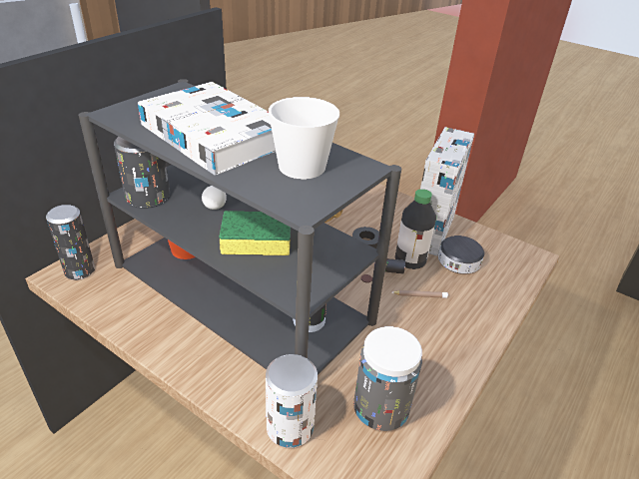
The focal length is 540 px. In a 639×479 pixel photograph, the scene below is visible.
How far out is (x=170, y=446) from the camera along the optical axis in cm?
142.9

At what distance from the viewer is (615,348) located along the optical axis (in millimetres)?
1784

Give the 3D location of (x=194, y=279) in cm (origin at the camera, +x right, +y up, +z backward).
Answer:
(-22.8, -7.3, -97.5)

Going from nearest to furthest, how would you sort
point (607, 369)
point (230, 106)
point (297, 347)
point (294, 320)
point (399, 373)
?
1. point (399, 373)
2. point (297, 347)
3. point (230, 106)
4. point (294, 320)
5. point (607, 369)

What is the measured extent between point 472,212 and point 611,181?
97.8cm

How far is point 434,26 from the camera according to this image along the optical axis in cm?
464.6

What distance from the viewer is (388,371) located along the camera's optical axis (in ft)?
2.225

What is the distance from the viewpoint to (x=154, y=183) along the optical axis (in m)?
0.865

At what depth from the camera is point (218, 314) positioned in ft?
2.981

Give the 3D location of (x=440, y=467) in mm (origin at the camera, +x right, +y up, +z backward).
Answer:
(321, -604, -1420)

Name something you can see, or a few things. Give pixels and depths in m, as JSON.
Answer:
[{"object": "jar", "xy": [387, 378], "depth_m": 0.685}, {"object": "cup", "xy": [303, 142], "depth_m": 0.659}]

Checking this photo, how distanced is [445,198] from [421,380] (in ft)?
1.137

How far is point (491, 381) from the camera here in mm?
1651

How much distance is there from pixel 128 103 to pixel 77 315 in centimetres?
36.4

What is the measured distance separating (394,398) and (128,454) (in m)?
0.988

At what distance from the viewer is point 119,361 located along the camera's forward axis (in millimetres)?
1542

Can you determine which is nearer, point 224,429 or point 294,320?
point 224,429

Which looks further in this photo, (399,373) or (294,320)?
(294,320)
